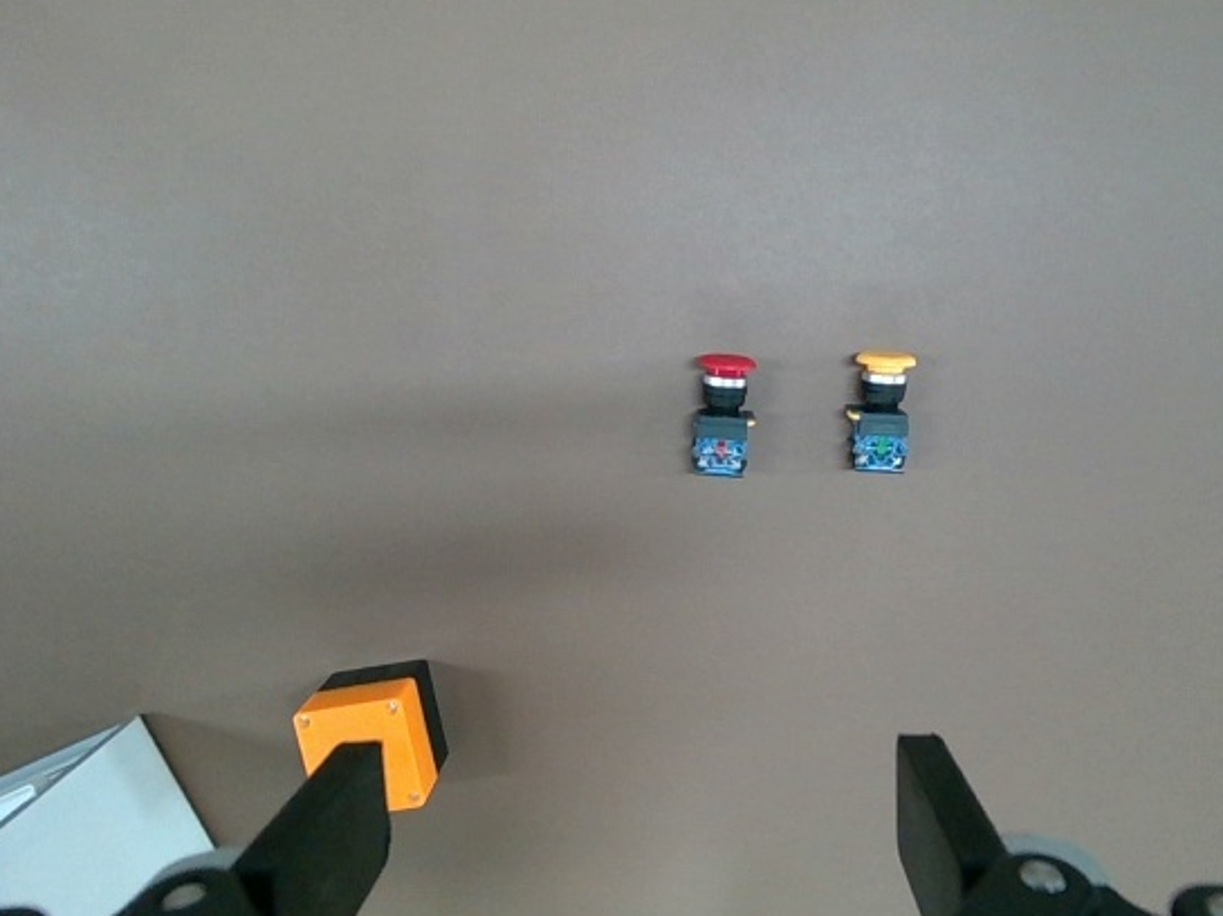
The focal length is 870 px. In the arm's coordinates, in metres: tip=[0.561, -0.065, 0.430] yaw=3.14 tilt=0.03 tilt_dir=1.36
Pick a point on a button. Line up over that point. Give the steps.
Button: pixel (723, 416)
Spot straight below the gripper: (680, 431)
Offset right in the image ≈ 0.029 m
Offset up in the image ≈ 0.013 m
Image right, in the arm's axes = (cos(yaw), sin(yaw)) = (cos(3.14), sin(3.14)) = (-1.000, 0.002)
Image up, in the arm's axes = (-sin(yaw), cos(yaw)) = (-0.002, -1.000)
Move = offset right · image right + offset up · image up = 0.029 · (-1.000, 0.002) + 0.013 · (-0.002, -1.000) = (-0.029, -0.013) m
New position = tip + move = (0.561, -0.065) + (-0.029, -0.013) = (0.532, -0.078) m
Length of the move = √((-0.029)² + (-0.013)²) = 0.032 m
Lined up to begin with (within 0.02 m)? 0.032 ≥ 0.02, so no
